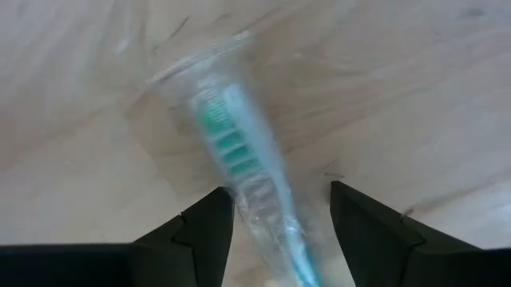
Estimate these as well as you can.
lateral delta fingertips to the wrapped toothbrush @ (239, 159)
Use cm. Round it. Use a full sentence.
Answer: To line the gripper up with the wrapped toothbrush @ (239, 159), it needs to move 2 cm to the left.
